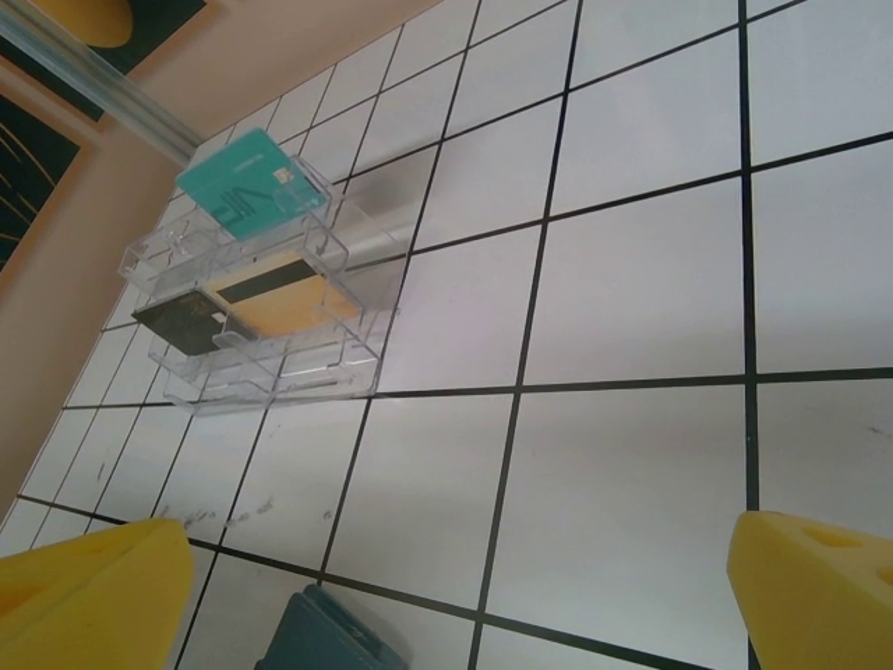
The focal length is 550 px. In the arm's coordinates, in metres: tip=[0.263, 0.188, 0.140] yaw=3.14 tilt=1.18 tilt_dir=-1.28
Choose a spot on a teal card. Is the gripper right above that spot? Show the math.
Teal card: pixel (249, 187)
Where the gripper would land: (689, 634)
Error right in the picture ≈ -0.157 m
Error up in the picture ≈ 0.235 m
Picture right, in the arm's axes = (cos(yaw), sin(yaw)) = (cos(3.14), sin(3.14)) = (-1.000, 0.002)
Picture up, in the arm's axes = (-sin(yaw), cos(yaw)) = (-0.002, -1.000)
Move = error right × picture right + error up × picture up = -0.157 × (-1.000, 0.002) + 0.235 × (-0.002, -1.000) = (0.157, -0.235) m
Target = tip + move = (0.263, 0.188) + (0.157, -0.235) = (0.420, -0.047) m
Distance to move = √(0.157² + (-0.235)²) = 0.283 m
Lined up (within 0.02 m)? 0.283 ≥ 0.02, so no
